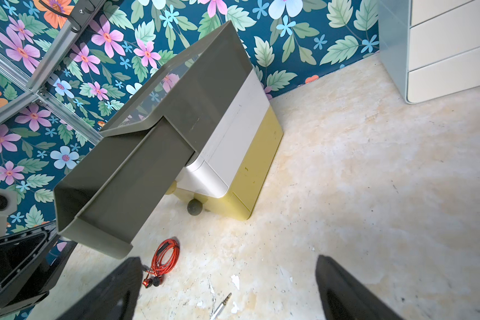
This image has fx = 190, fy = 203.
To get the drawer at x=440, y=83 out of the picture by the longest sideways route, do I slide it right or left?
Left.
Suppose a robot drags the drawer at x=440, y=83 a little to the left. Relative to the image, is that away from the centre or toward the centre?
Toward the centre.
